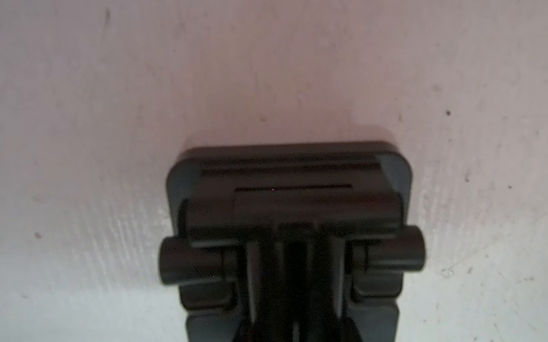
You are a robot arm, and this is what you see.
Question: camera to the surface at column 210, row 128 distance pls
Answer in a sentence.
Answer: The surface at column 210, row 128 sits about 93 mm away.

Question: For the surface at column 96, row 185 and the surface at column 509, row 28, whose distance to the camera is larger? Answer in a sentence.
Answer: That's the surface at column 96, row 185.

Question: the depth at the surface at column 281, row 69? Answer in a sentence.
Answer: It's about 86 mm away.

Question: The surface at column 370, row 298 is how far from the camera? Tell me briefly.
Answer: Around 91 mm.

